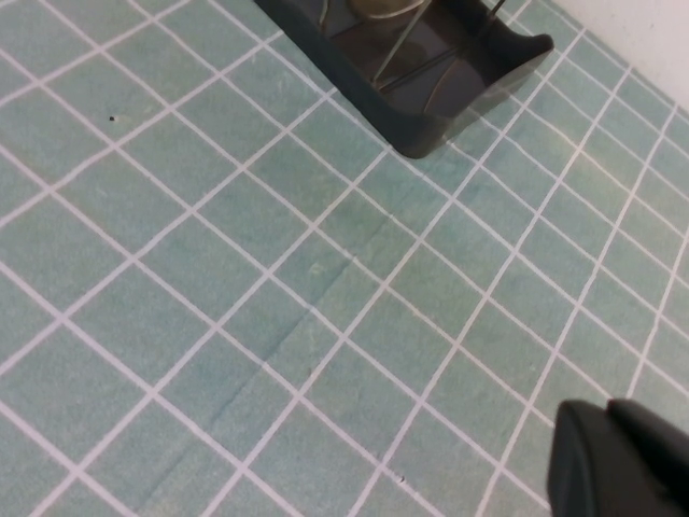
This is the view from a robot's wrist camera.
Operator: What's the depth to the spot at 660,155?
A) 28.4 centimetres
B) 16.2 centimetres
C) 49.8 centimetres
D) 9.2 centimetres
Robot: C)
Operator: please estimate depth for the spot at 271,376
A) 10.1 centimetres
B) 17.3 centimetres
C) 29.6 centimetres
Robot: C)
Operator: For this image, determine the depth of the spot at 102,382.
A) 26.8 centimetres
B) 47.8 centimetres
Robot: A)
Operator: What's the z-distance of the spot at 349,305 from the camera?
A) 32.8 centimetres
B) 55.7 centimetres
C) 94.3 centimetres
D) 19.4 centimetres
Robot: A)
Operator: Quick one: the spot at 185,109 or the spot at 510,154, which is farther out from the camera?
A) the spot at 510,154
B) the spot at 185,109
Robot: A)
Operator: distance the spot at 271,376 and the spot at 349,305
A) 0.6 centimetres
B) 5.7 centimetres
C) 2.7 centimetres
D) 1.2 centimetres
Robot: B)
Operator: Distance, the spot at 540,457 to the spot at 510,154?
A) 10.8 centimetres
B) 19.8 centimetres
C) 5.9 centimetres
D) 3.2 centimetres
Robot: B)
